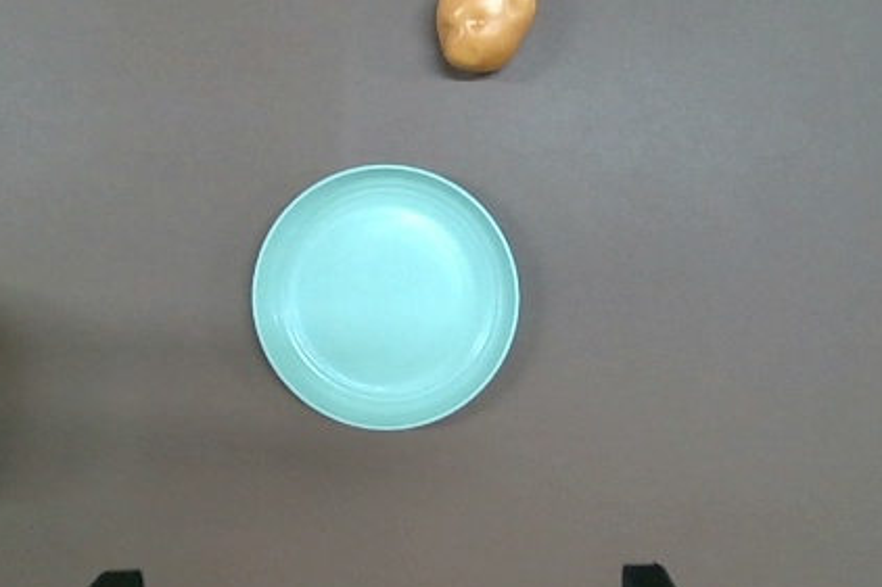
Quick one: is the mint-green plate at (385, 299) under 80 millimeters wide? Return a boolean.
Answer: false
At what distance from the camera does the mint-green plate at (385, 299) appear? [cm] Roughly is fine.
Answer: It's roughly 61 centimeters from the lens.
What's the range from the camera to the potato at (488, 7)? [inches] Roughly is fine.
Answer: It's roughly 22 inches from the lens.
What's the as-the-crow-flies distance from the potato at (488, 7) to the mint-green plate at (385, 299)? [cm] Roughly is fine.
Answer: 22 centimeters or so.
